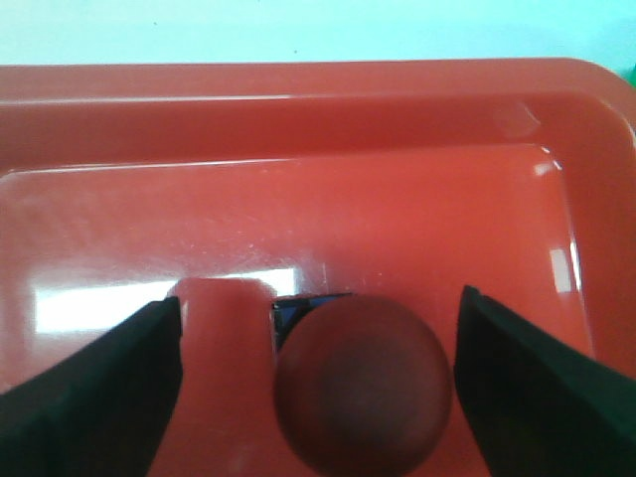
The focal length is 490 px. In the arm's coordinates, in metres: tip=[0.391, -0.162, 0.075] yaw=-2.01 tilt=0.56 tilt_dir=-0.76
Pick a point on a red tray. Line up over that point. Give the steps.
Red tray: at (407, 181)
Where the gripper would land: (316, 358)
Gap right in the picture ≈ 0.042 m
Gap up in the picture ≈ 0.056 m
Picture right, in the arm's axes = (cos(yaw), sin(yaw)) = (cos(-2.01), sin(-2.01)) = (-0.425, -0.905)
Picture up, in the arm's axes = (-sin(yaw), cos(yaw)) = (0.905, -0.425)
Move = gap right × picture right + gap up × picture up = 0.042 × (-0.425, -0.905) + 0.056 × (0.905, -0.425) = (0.033, -0.062) m
Target = tip + move = (0.391, -0.162) + (0.033, -0.062) = (0.424, -0.224) m
Distance to move = √(0.033² + (-0.062)²) = 0.070 m
Lined up to begin with (within 0.02 m)? 0.070 ≥ 0.02, so no
